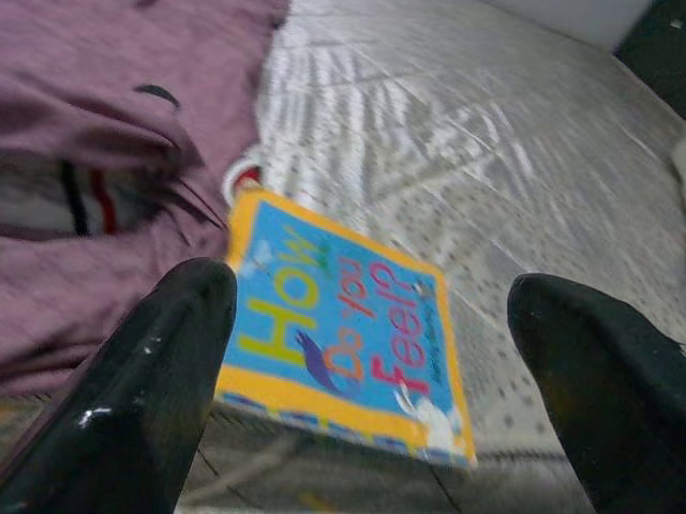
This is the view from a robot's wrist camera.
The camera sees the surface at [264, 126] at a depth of 0.45 m.
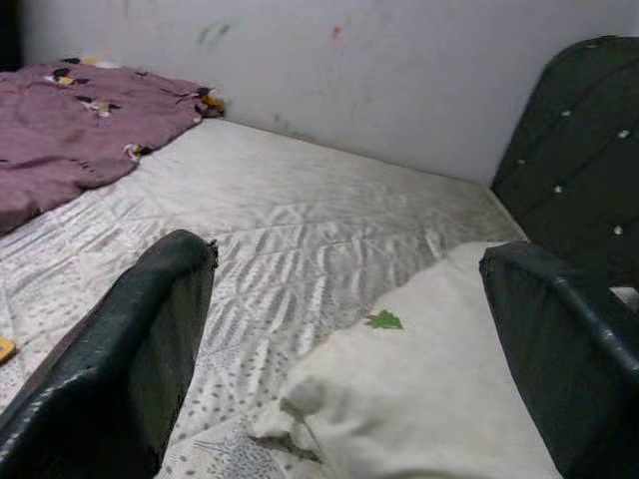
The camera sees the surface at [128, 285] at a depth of 0.07 m.
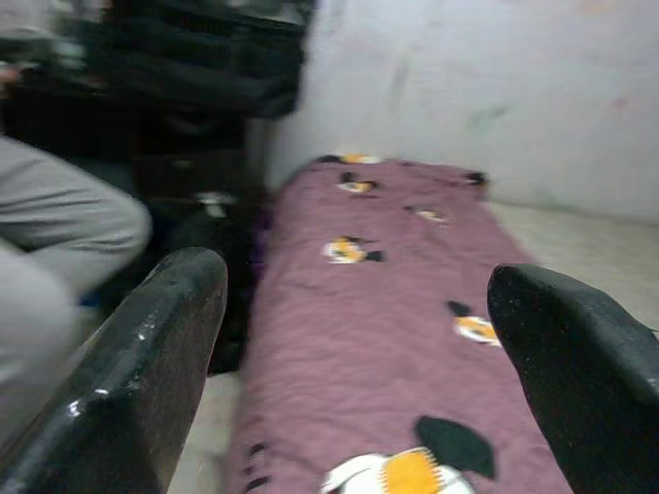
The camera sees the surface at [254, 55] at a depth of 0.96 m.
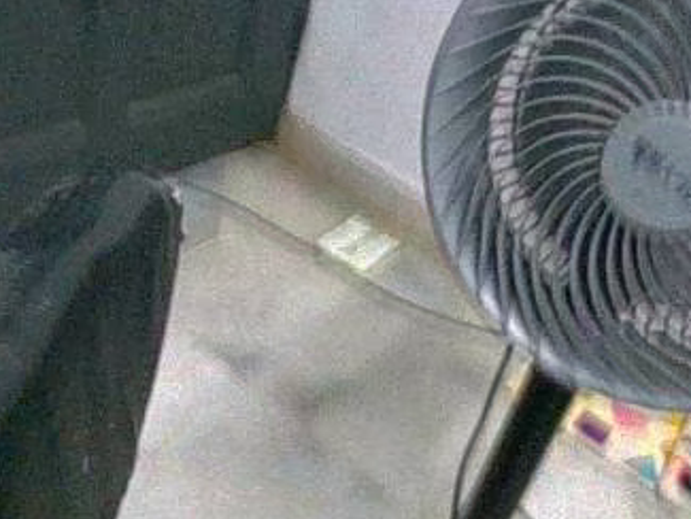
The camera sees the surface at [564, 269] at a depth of 0.45 m.
